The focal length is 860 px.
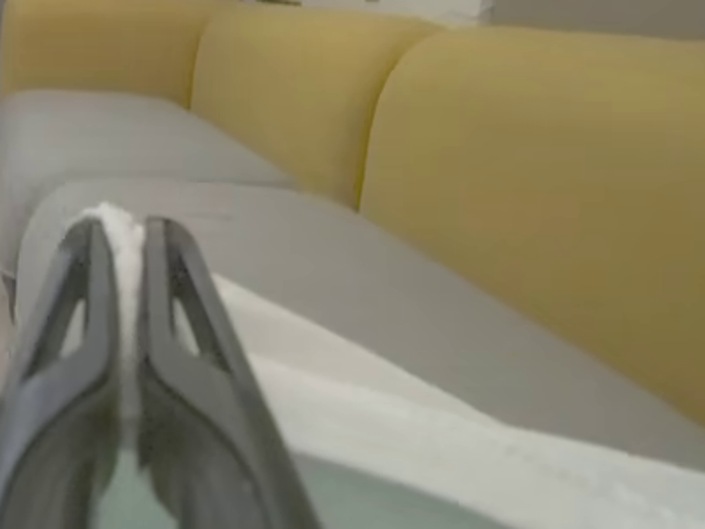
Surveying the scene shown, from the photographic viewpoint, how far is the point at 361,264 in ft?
3.762

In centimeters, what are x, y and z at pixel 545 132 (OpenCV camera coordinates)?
(23.8, -17.2, 118.3)

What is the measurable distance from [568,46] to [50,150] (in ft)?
3.246

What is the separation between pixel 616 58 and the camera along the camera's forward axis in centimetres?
115.2

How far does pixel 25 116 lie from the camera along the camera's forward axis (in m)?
2.025

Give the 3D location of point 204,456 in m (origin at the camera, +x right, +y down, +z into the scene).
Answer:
(-0.013, 0.017, 0.077)

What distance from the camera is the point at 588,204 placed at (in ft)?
3.625

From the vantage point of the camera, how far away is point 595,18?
159.4 centimetres

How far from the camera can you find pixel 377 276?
3.589 feet

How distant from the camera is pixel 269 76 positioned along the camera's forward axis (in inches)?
80.81

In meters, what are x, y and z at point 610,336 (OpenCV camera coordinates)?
(0.273, 0.076, 1.061)

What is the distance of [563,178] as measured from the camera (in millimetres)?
1147

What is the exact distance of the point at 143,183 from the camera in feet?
4.563
